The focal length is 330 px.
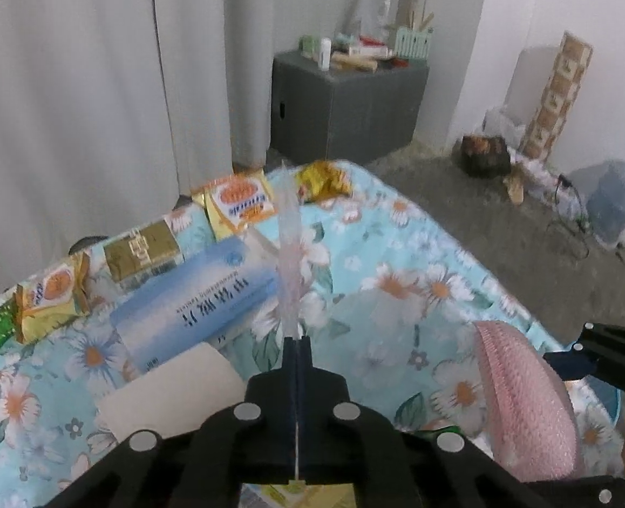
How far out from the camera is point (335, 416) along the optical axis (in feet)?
0.254

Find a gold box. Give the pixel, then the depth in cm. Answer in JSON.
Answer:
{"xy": [142, 249], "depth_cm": 29.4}

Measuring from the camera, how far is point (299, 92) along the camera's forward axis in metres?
1.026

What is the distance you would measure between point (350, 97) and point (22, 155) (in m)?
0.995

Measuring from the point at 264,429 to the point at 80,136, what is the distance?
0.936m

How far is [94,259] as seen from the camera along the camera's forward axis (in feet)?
0.991

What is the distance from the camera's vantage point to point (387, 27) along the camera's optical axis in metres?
1.043

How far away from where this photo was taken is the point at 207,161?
1.030m

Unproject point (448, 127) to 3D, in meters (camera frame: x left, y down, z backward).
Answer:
(-0.626, -0.580, -1.347)

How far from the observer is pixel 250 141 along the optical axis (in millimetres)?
1152

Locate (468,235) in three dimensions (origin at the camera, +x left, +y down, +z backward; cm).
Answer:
(-55.9, -6.9, -109.1)

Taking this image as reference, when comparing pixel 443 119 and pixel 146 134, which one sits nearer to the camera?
pixel 146 134

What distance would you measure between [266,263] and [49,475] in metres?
0.261

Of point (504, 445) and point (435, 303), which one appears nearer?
point (504, 445)

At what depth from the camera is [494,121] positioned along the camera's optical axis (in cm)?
144.2

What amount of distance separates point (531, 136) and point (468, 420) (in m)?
1.661

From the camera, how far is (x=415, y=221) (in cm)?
37.1

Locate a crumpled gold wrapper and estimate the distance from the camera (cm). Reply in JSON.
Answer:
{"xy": [324, 181], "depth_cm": 38.1}

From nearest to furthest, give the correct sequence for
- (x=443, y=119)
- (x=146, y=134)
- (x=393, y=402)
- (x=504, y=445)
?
(x=504, y=445), (x=393, y=402), (x=146, y=134), (x=443, y=119)
